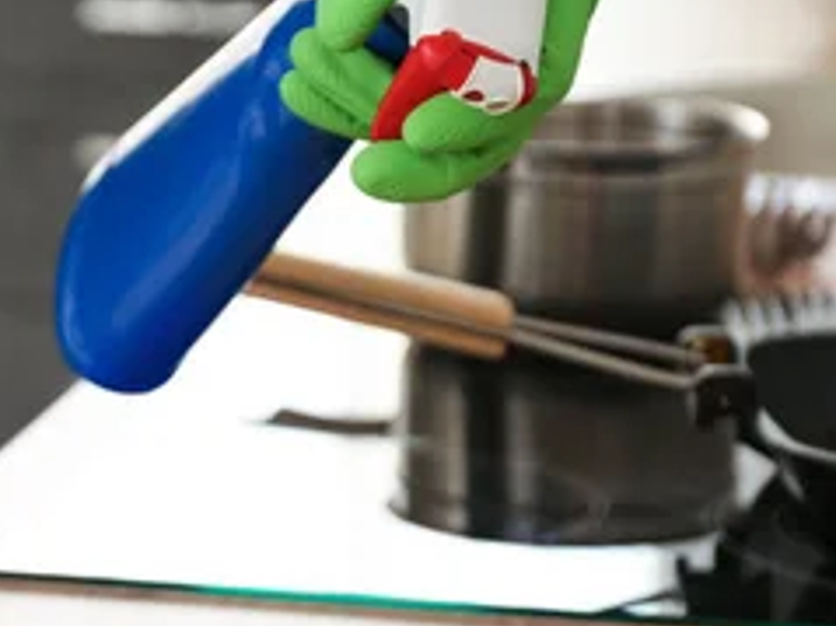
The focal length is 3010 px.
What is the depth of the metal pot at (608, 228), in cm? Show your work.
Opposite edges: (402, 212), (748, 212)
Physical size ≈ 16.7 cm
Size in pixels = 748 - 402 = 346 px
Depth = focal length * physical size / size in pixels = 3010 * 16.7 / 346 = 145.3 cm
